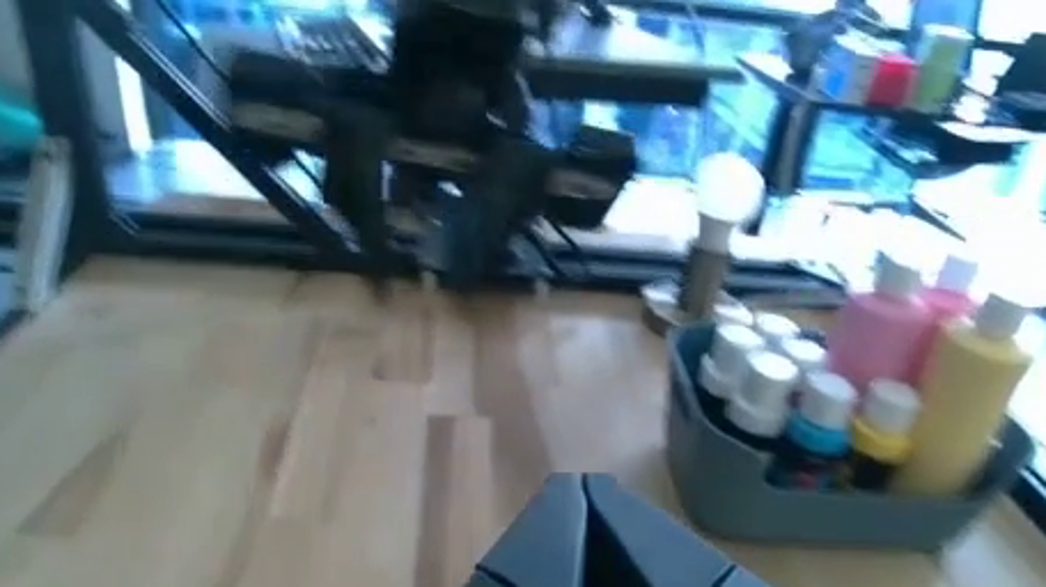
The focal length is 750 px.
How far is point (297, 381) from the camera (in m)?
0.545
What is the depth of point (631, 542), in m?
0.081
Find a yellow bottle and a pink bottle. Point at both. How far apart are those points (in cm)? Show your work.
Yellow bottle: pixel (978, 368), depth ≈ 39.8 cm
Pink bottle: pixel (881, 324), depth ≈ 42.4 cm
Gap across the image ≈ 4.7 cm
Depth gap = 42.4 - 39.8 = 2.6 cm
Total distance = √(gap across the image² + depth gap²) = √(4.7² + 2.6²) = 5.4 cm
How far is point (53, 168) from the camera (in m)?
0.618
